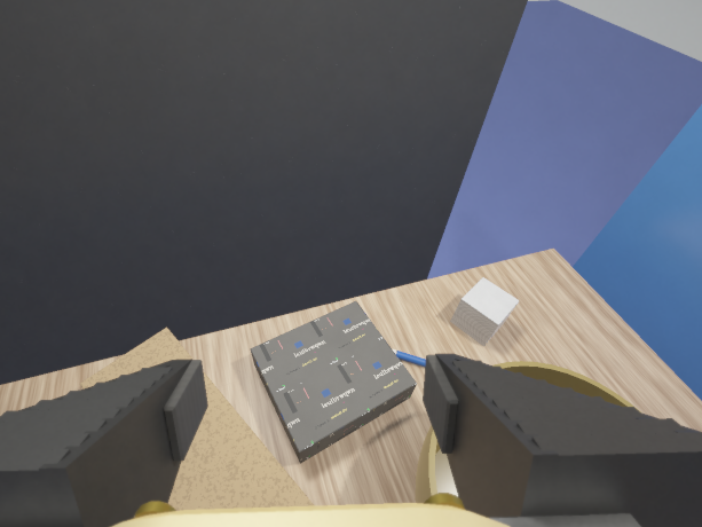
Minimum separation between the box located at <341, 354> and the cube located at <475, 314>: 10.5 centimetres
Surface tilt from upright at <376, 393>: 90°
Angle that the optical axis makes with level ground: 48°
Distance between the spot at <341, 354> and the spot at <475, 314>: 16.4 centimetres
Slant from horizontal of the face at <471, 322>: 90°
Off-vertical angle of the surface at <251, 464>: 90°
